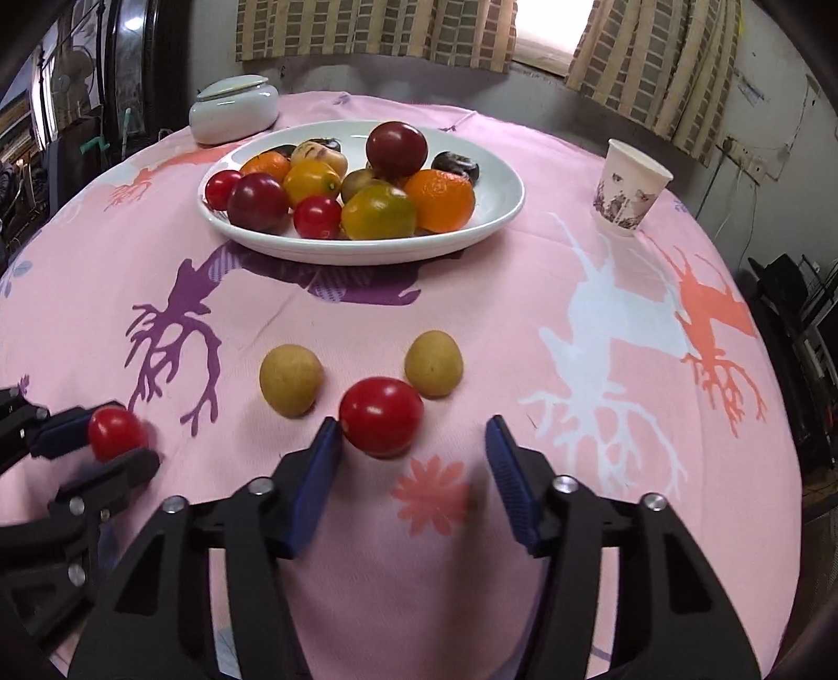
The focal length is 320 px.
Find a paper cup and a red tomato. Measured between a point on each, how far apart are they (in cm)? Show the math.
Paper cup: at (632, 180), depth ≈ 21.3 cm
Red tomato: at (379, 411), depth ≈ 10.9 cm
Gap in the image plane ≈ 26.7 cm
Depth gap = 21.3 − 10.9 = 10.4 cm
Total distance = √(gap in the image plane² + depth gap²) = √(26.7² + 10.4²) = 28.7 cm
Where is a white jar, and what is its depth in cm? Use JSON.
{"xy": [240, 107], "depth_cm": 29.1}
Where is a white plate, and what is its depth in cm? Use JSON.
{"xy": [498, 190], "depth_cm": 23.7}
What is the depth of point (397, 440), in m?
0.111
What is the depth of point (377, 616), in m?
0.082
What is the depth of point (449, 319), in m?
0.169
